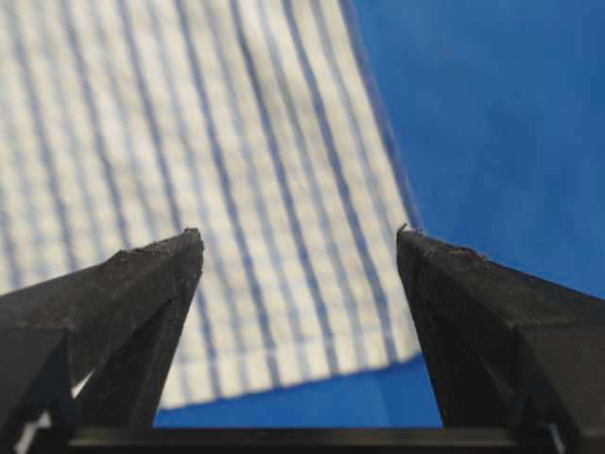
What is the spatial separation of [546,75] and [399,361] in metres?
0.162

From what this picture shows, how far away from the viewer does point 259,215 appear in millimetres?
281

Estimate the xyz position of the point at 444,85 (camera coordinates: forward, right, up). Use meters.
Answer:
(0.296, 0.075, 0.068)

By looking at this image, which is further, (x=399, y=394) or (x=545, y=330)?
(x=399, y=394)

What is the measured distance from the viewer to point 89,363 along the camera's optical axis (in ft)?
0.315

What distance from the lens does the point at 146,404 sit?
0.127 m

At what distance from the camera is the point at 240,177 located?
283 mm

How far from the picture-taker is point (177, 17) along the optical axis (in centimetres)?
28.6

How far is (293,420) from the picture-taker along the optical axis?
0.268 m

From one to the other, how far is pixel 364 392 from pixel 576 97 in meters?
0.181

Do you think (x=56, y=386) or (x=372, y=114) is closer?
(x=56, y=386)

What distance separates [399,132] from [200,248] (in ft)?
0.510

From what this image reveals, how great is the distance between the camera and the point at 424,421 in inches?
10.61

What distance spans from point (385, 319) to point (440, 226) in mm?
51

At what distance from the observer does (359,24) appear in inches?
11.59

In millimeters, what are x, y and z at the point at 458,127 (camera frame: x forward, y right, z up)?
(294, 81, 47)

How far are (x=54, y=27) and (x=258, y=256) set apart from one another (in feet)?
0.473

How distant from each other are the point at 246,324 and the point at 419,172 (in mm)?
109

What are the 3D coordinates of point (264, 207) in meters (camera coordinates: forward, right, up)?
(0.282, -0.013, 0.007)

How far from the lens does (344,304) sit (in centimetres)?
27.9

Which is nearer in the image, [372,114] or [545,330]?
[545,330]
